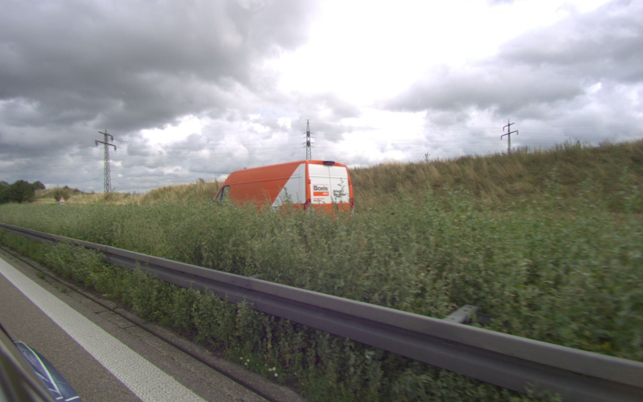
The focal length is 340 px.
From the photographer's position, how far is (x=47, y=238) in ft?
29.1

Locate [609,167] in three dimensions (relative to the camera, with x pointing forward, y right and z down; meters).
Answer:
(19.69, 16.40, -1.87)

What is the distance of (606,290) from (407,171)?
4.82m

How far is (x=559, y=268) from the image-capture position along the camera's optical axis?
2257 millimetres

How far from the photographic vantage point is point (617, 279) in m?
1.86

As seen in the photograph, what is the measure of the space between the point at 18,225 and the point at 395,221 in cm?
1385

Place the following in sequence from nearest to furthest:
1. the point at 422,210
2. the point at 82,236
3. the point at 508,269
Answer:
the point at 508,269 < the point at 422,210 < the point at 82,236

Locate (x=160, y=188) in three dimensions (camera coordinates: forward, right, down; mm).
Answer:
(60953, -29189, -2238)

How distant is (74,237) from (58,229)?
5.63 feet

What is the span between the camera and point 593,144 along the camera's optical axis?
71.1 feet

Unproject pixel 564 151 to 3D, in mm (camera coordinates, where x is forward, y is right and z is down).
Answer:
(22454, 15855, -3152)

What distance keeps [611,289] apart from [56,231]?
10236 mm

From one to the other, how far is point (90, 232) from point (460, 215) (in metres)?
7.20

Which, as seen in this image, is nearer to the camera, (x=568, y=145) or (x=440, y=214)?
(x=440, y=214)

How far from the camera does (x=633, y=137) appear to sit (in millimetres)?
20242

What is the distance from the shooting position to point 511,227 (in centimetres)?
285

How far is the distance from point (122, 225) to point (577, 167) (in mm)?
24043

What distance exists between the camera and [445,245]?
2.78 metres

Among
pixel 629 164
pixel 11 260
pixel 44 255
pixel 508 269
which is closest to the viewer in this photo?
pixel 508 269

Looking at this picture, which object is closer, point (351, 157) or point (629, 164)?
point (351, 157)

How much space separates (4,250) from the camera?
1177 centimetres

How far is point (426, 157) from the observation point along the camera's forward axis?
2903cm

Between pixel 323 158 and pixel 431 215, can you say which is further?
pixel 323 158
